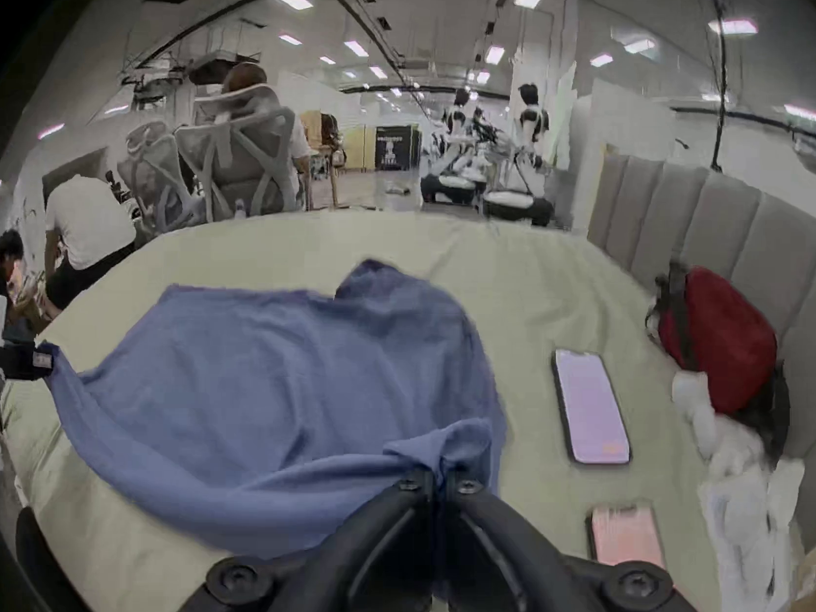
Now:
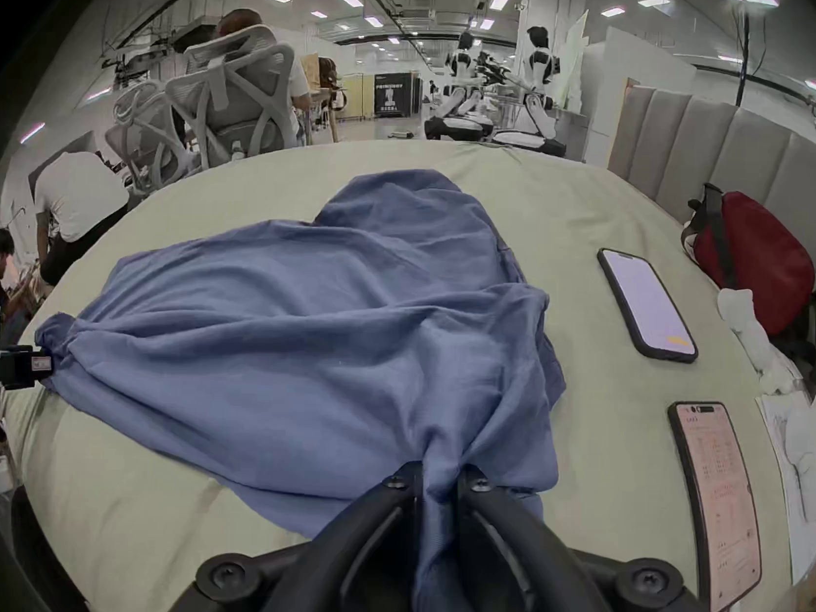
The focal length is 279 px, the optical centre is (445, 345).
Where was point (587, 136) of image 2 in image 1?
[574, 191]
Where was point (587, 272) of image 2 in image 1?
[538, 377]
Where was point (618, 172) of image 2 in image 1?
[596, 238]
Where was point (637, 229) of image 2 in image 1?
[599, 315]
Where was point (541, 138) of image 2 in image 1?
[531, 197]
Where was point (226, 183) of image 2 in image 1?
[228, 242]
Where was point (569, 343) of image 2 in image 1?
[502, 455]
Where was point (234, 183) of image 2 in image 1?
[234, 250]
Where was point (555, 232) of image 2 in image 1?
[514, 334]
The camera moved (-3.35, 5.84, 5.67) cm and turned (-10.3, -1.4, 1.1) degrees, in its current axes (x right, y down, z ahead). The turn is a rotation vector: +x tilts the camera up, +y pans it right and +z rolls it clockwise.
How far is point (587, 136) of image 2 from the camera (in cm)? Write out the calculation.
In image 1: (574, 191)
Lens distortion: too large to triangulate
Depth by eye ≈ 200.3 cm
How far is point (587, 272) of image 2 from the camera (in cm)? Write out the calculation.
In image 1: (538, 377)
Lens distortion: too large to triangulate
Depth by eye ≈ 26.5 cm
